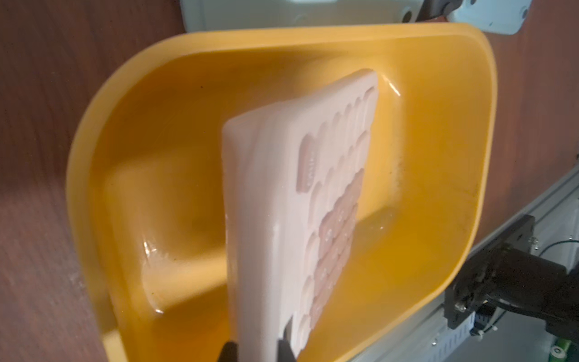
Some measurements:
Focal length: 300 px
- estimated depth of pixel x=524, y=181: 448 millimeters.
- distance pixel x=164, y=11 to pixel x=36, y=335: 160 millimeters.
- pixel x=164, y=11 depth from viewpoint: 140 millimeters.
- 3D dist pixel x=104, y=319 to pixel x=524, y=181: 517 millimeters.
- camera-to-pixel x=508, y=244 distance: 440 millimeters.
- closer to camera (pixel x=36, y=335 vs pixel x=104, y=319): Pixel x=104, y=319.
- lens-to-pixel x=38, y=75 distance: 117 millimeters.
